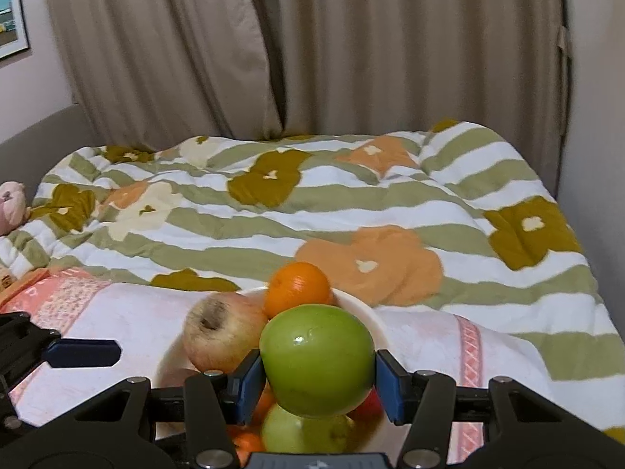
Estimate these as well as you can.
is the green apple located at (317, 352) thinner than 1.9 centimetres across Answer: no
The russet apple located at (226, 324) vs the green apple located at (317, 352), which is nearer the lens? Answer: green apple
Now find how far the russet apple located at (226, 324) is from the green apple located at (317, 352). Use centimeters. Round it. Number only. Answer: 15
